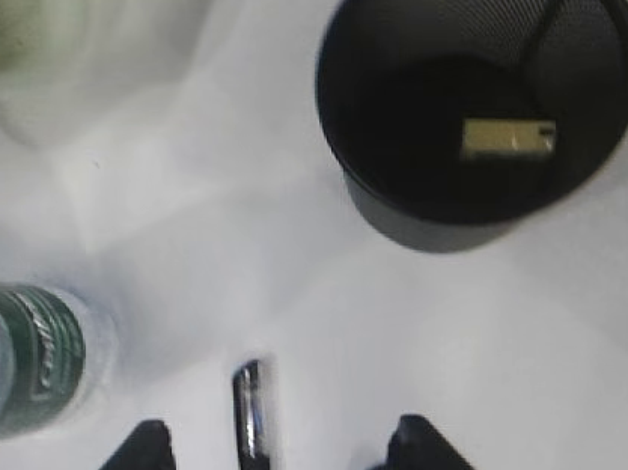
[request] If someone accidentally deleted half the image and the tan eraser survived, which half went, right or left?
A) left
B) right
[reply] A
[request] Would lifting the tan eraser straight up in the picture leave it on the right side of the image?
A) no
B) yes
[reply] B
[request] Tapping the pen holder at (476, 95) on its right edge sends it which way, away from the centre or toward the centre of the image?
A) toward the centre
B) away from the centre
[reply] A
